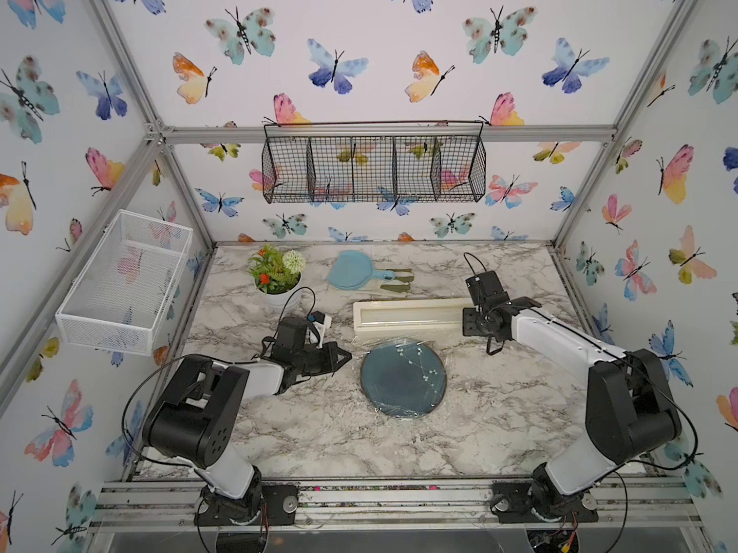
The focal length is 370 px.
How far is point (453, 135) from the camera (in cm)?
94.2
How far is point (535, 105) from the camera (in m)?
0.917
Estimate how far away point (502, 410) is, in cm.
88.1
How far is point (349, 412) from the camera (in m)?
0.878
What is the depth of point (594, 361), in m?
0.494
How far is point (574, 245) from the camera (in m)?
1.196
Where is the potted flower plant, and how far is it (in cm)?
(277, 276), 90.4 cm
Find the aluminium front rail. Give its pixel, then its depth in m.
(669, 504), 0.762 m
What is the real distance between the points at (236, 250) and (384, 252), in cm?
49.0
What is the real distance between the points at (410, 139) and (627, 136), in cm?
55.1
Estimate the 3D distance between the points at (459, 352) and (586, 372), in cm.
48.2
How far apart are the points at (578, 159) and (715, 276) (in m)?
0.465
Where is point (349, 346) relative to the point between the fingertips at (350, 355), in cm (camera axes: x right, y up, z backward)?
-0.8, 1.0, -6.6
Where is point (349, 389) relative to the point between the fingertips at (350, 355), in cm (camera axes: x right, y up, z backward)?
-0.4, -8.3, 1.1
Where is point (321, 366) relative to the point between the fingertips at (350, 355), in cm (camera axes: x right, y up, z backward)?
-6.4, -0.6, 9.1
